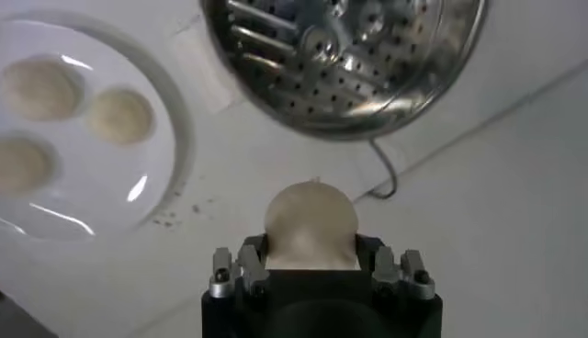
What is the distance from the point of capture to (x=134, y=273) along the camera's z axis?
567 millimetres

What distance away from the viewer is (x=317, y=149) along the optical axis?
55.7cm

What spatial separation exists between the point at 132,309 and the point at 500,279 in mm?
858

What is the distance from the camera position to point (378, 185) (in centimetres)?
61.2

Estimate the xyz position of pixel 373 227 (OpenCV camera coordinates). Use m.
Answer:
(0.159, 0.119, 0.630)

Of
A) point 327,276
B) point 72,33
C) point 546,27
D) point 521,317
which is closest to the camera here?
point 327,276

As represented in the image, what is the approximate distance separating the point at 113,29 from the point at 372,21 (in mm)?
364

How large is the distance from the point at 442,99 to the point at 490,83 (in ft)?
0.347

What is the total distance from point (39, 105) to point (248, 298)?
490 mm

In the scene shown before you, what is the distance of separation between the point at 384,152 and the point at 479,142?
0.218 metres

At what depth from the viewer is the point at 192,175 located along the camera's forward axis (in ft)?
1.726

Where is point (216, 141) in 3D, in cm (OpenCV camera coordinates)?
(-13.9, -4.9, 51.5)

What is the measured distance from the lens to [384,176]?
61.0 centimetres

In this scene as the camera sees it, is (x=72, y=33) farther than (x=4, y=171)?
No

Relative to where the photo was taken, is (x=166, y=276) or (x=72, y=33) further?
(x=166, y=276)

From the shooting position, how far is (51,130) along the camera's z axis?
0.456 meters

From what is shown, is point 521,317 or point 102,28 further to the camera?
point 521,317

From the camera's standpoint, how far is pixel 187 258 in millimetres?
577

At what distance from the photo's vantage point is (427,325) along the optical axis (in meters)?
0.130

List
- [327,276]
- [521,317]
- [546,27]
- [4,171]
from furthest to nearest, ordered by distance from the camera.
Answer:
[521,317] > [546,27] > [4,171] > [327,276]

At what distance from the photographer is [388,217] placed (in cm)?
62.7

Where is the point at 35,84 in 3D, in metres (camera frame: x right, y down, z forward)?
(-0.378, -0.123, 0.430)

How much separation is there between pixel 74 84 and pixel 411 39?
479 mm
